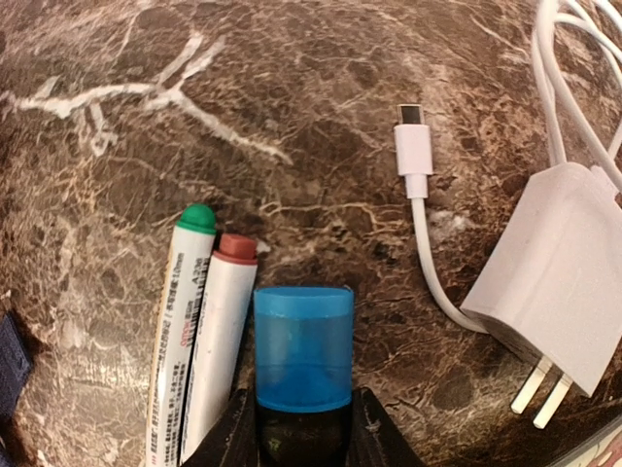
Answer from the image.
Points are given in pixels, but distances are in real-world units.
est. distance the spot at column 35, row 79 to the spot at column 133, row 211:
8.1 cm
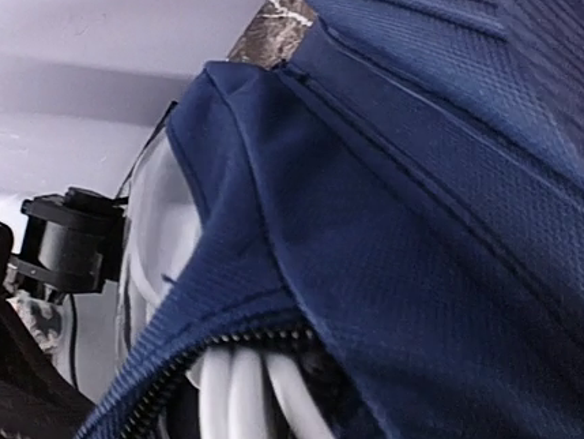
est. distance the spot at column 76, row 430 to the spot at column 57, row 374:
3.2 cm
